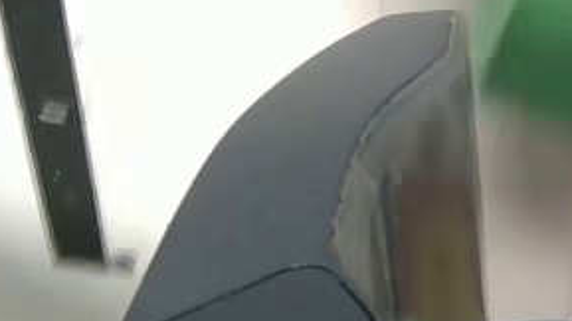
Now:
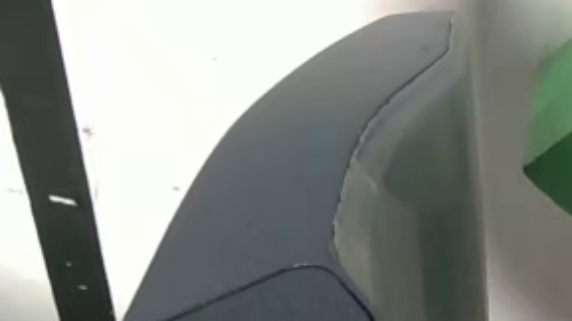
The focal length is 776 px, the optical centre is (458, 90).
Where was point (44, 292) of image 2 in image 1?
[32, 204]
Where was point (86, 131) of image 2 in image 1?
[78, 42]
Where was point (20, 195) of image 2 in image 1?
[11, 107]
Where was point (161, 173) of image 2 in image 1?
[148, 83]
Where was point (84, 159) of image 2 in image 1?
[75, 68]
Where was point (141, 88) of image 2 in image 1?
[132, 3]
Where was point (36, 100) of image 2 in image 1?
[31, 17]
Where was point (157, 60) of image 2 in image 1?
out of view
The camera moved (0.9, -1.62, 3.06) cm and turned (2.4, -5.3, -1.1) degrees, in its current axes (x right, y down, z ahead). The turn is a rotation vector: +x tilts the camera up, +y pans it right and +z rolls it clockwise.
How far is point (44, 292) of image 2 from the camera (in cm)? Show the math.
Same point in image 1: (32, 204)
Lens distortion: small
With the camera's turn undone = (32, 204) rotated by (-2.4, 5.3, 1.1) degrees = (116, 224)
Parallax in x = 116 - 44 = 72 px
Pixels from centre = 116 - 458 = -342 px
Depth = (focal length · move right - pixels from centre · move ahead) / parallax = (776 · 0.9 - (-342) · 3.06) / 72 = (698.4 - (-1046.52)) / 72 = 1744.92 / 72 = 24.2 cm
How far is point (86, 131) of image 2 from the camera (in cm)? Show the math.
Same point in image 1: (78, 42)
Lens distortion: small
With the camera's turn undone = (78, 42) rotated by (-2.4, 5.3, 1.1) degrees = (165, 70)
Parallax in x = 165 - 86 = 79 px
Pixels from centre = 165 - 458 = -293 px
Depth = (focal length · move right - pixels from centre · move ahead) / parallax = (776 · 0.9 - (-293) · 3.06) / 79 = (698.4 - (-896.58)) / 79 = 1594.98 / 79 = 20.2 cm
